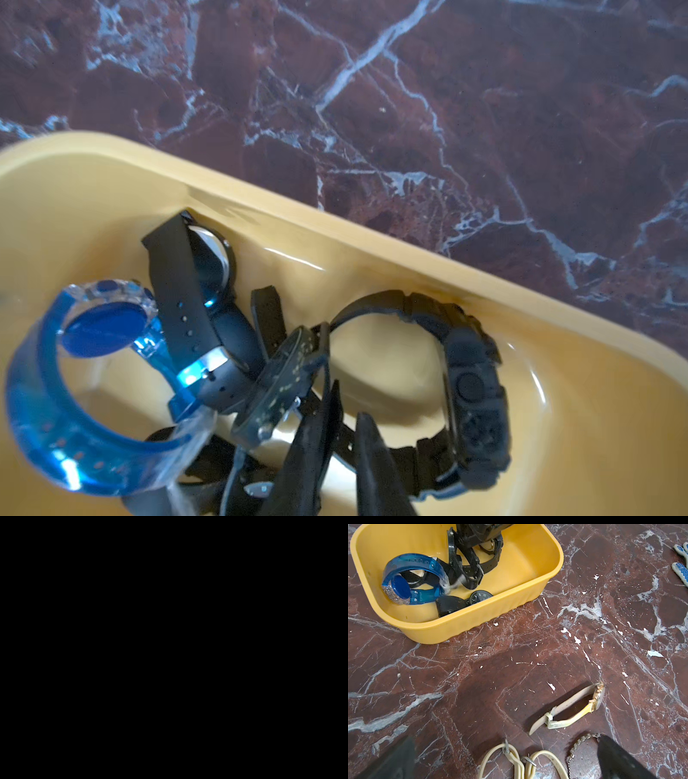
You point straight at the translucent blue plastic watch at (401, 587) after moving 14.0 centimeters to the left and 4.3 centimeters up.
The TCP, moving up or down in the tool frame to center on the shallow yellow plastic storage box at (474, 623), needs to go 0.4 centimeters up.
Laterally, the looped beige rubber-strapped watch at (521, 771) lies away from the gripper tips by 1.4 centimeters to the right.
